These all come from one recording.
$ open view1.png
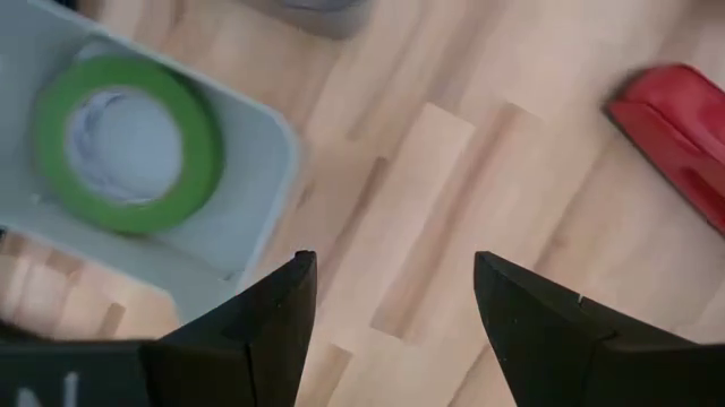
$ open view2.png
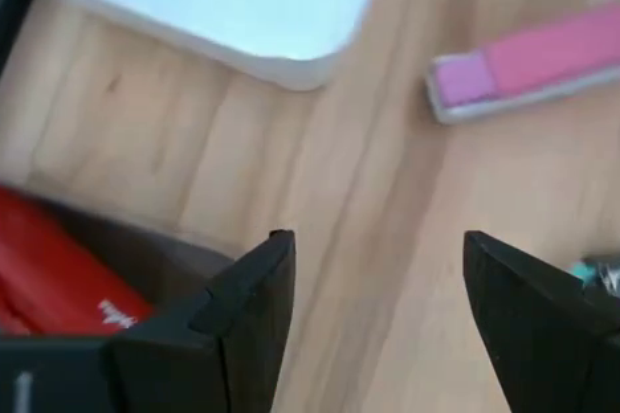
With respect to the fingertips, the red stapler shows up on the left side of the frame.
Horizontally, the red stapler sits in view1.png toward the right.
